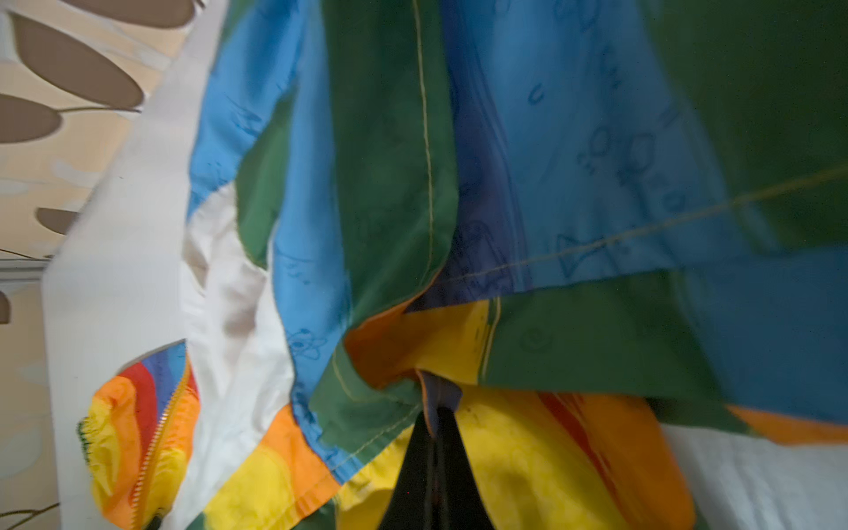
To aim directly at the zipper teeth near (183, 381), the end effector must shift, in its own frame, down.
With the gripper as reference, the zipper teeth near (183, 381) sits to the left.
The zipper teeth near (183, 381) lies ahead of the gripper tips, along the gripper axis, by 12.0 centimeters.
